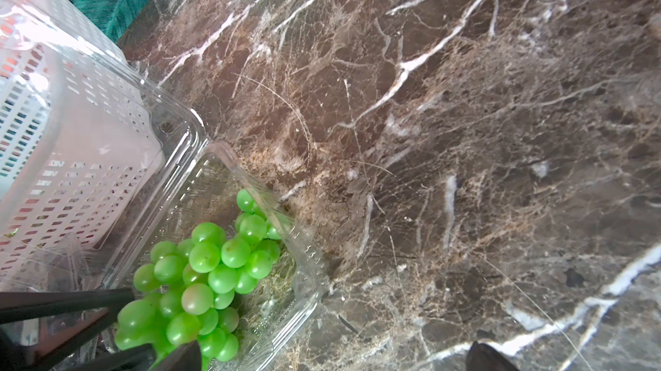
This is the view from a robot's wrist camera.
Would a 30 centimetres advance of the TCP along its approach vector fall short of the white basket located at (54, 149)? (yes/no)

No.

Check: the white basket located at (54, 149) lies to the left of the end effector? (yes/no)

Yes.

